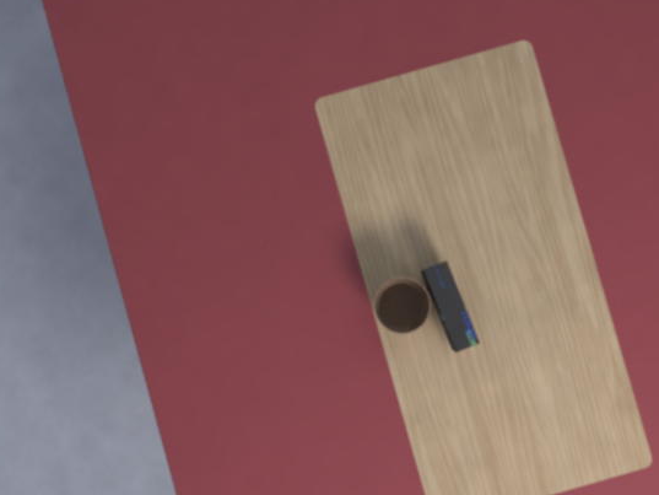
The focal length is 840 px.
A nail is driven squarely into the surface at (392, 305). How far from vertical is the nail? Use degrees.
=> 0
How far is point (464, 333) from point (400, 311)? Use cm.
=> 10.6
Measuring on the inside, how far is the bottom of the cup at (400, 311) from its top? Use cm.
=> 6.7
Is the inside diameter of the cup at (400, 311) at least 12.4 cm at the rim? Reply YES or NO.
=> NO
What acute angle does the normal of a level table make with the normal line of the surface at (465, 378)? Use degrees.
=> 0
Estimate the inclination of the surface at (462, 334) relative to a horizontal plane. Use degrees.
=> 0
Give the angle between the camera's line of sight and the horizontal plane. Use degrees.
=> 85
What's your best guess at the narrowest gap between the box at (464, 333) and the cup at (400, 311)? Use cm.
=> 0.6
